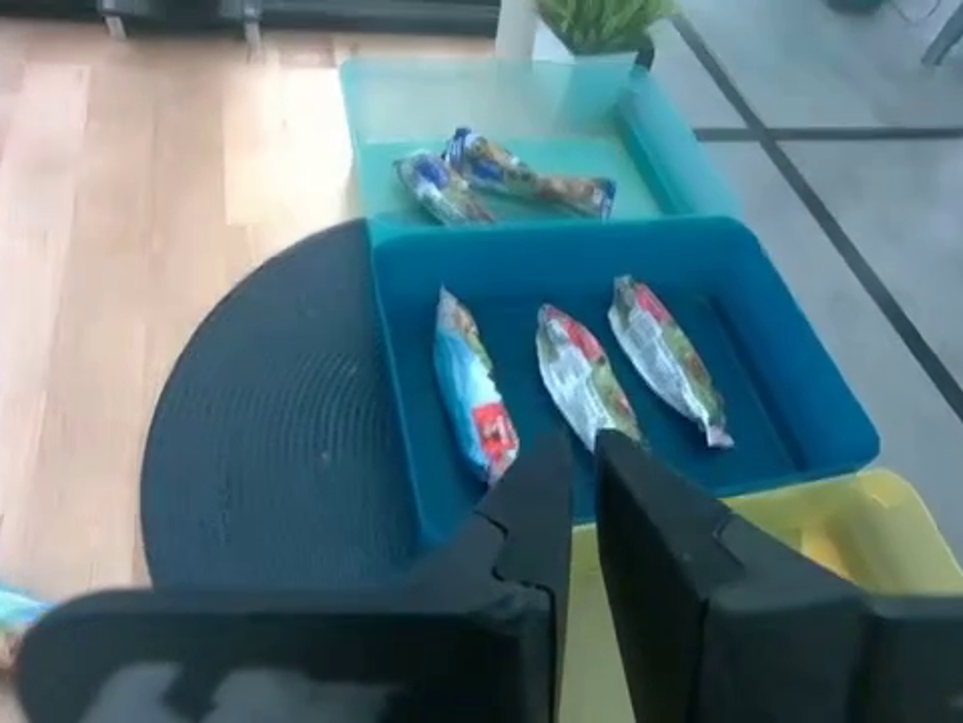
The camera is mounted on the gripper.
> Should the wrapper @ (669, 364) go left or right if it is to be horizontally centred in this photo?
left
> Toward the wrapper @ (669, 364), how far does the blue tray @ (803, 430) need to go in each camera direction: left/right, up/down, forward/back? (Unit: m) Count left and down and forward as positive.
(+0.084, -0.042, +0.009)
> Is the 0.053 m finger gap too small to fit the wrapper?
No.
